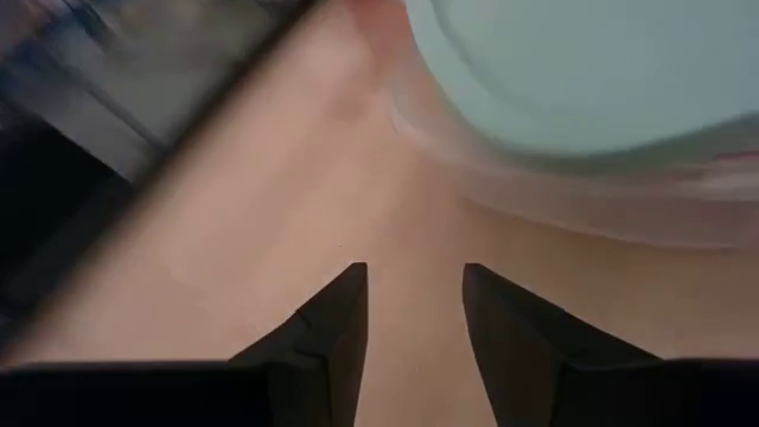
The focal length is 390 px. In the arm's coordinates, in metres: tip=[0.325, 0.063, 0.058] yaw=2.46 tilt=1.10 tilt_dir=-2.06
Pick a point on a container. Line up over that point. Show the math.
Container: at (683, 206)
Where the gripper would land: (465, 362)
Error right in the image: about 0.097 m
Error up in the image: about 0.047 m
Image right, in the arm's axes = (cos(yaw), sin(yaw)) = (cos(2.46), sin(2.46)) = (-0.777, 0.630)
Image up, in the arm's axes = (-sin(yaw), cos(yaw)) = (-0.630, -0.777)
Move = error right * image right + error up * image up = 0.097 * (-0.777, 0.630) + 0.047 * (-0.630, -0.777) = (-0.105, 0.025) m
New position = tip + move = (0.325, 0.063) + (-0.105, 0.025) = (0.220, 0.088) m
Distance to move = sqrt((-0.105)^2 + 0.025^2) = 0.108 m
Lined up to begin with (within 0.02 m)? 0.108 >= 0.02, so no
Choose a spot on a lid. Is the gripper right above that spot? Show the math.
Lid: at (586, 119)
Where the gripper would land: (465, 362)
Error right in the image: about 0.056 m
Error up in the image: about 0.034 m
Image right, in the arm's axes = (cos(yaw), sin(yaw)) = (cos(2.46), sin(2.46)) = (-0.777, 0.630)
Image up, in the arm's axes = (-sin(yaw), cos(yaw)) = (-0.630, -0.777)
Move = error right * image right + error up * image up = 0.056 * (-0.777, 0.630) + 0.034 * (-0.630, -0.777) = (-0.065, 0.009) m
New position = tip + move = (0.325, 0.063) + (-0.065, 0.009) = (0.260, 0.072) m
Distance to move = sqrt((-0.065)^2 + 0.009^2) = 0.066 m
Lined up (within 0.02 m)? 0.066 >= 0.02, so no
